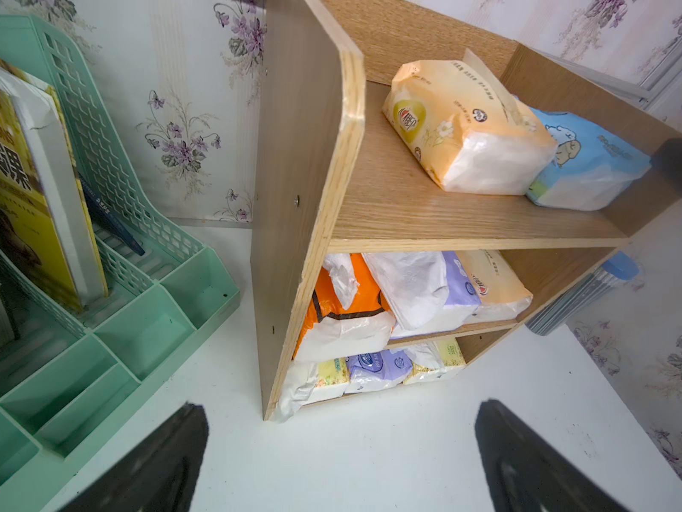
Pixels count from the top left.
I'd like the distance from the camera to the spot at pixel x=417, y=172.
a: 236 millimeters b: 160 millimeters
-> a
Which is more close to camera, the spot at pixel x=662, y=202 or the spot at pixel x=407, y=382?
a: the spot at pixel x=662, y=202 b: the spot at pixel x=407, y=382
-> a
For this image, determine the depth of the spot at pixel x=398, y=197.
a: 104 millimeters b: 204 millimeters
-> b
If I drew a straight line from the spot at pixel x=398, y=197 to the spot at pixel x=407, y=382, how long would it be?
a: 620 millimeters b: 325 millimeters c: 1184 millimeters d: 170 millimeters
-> b
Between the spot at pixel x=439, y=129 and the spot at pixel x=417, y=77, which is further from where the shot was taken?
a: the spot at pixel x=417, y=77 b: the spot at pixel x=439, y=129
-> a
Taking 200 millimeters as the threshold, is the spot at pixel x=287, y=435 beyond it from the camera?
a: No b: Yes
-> b
